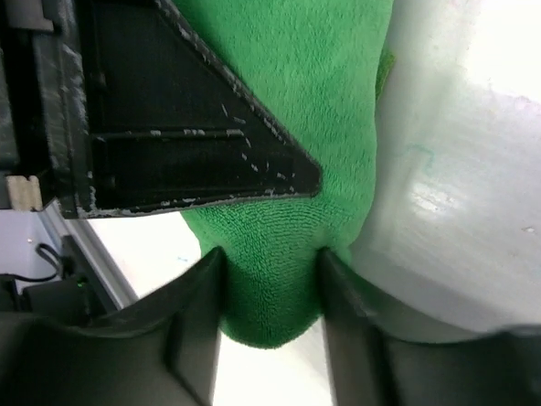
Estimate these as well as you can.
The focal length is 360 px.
camera range gap the spot at (55, 210) over the spot at (196, 178): 402 mm
the spot at (484, 76) distance to camera: 123 mm
sensor-to-spot at (110, 165) distance: 109 mm
distance camera to the spot at (334, 207): 134 mm
camera range to the spot at (117, 185): 111 mm
the spot at (8, 295) depth (from camera): 338 mm
the spot at (55, 210) to the spot at (196, 178) straight line: 495 mm
